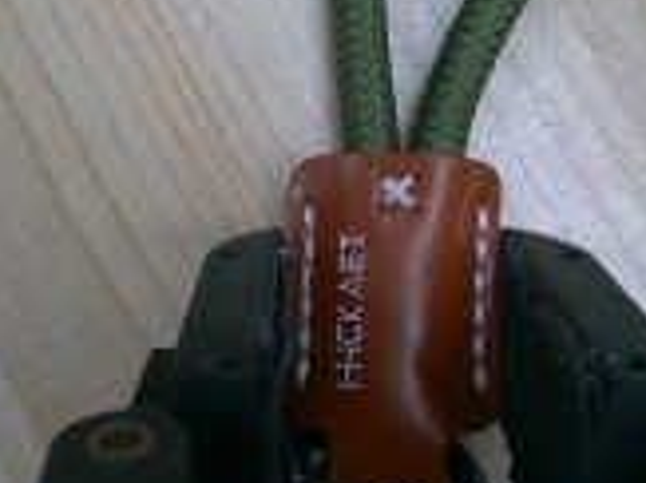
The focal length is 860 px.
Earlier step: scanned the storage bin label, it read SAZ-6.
Query: What's farther from the viewpoint: point (x=473, y=61) or point (x=501, y=73)?
Result: Point (x=501, y=73)
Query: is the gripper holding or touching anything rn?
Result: Yes, its dark fingers are on either side of the brown leather tab attached to the green cord, and appear to be gripping it.
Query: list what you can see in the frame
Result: A brown leather tab with white stitching, a green braided cord, dark gripper fingers and a light wood-grain surface.
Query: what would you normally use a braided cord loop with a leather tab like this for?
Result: It's normally used as a strap or lanyard for carrying or hanging something small, like keys.
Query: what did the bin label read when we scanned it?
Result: SAZ-6
